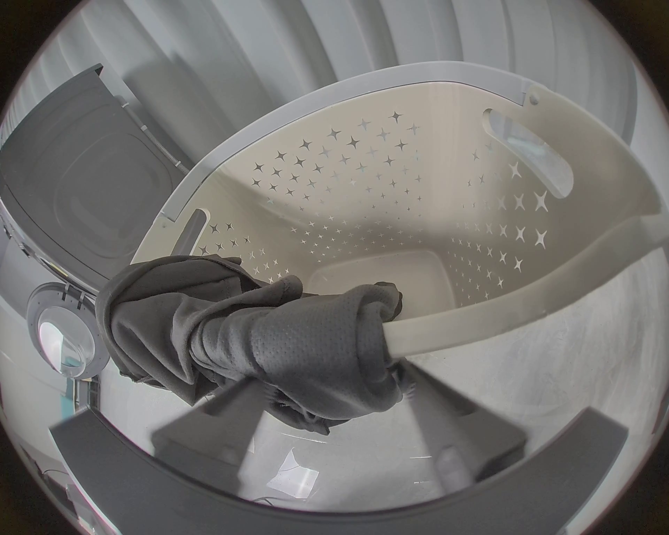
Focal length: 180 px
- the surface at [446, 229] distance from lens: 289 mm
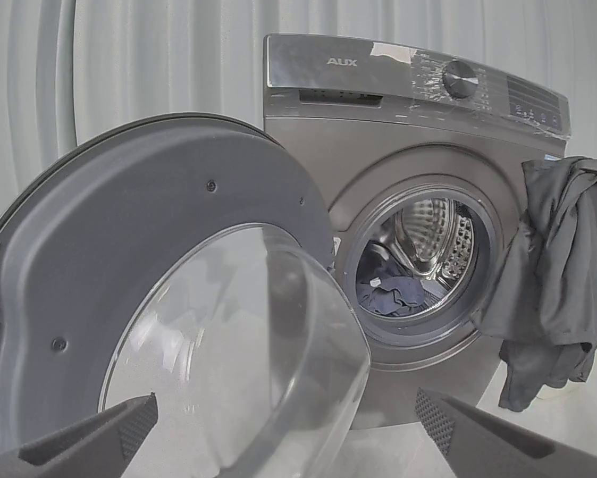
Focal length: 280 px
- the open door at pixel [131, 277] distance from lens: 133 mm
